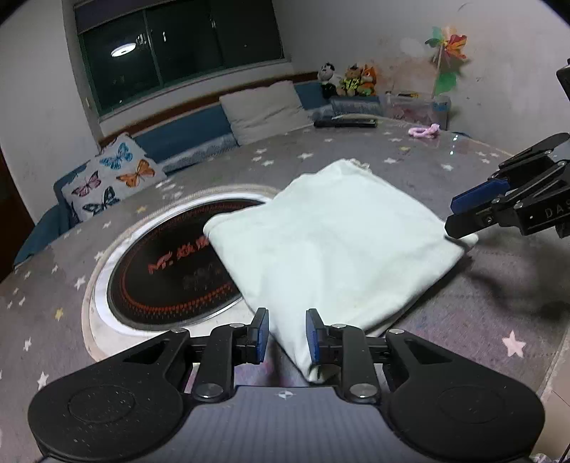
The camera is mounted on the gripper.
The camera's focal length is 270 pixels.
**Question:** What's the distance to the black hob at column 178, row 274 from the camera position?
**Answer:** 0.27m

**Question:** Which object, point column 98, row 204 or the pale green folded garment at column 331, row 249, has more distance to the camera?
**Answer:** point column 98, row 204

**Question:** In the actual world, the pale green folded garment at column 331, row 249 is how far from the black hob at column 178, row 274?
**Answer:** 0.17m

